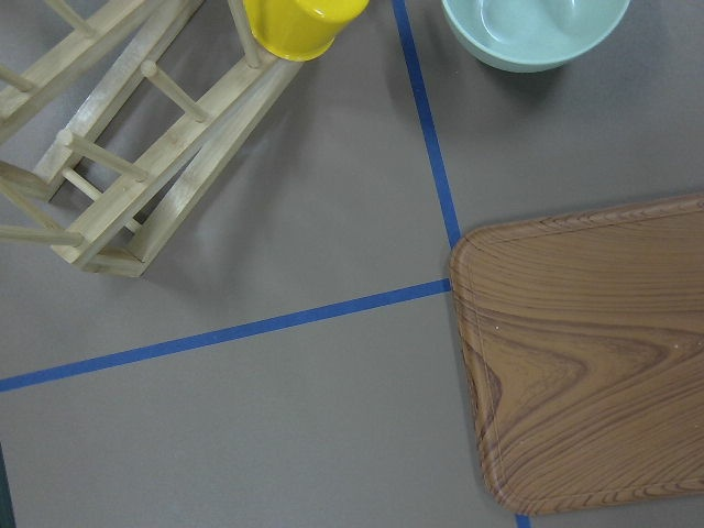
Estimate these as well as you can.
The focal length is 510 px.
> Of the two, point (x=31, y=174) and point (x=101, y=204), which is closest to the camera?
Point (x=101, y=204)
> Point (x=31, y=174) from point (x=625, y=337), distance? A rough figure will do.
475 mm
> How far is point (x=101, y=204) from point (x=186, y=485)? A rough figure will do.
229 mm
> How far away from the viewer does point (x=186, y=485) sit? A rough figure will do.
406 mm
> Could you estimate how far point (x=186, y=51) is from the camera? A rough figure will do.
427 mm
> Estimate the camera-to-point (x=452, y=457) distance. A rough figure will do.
391 mm
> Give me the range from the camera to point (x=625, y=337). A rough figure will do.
379 mm
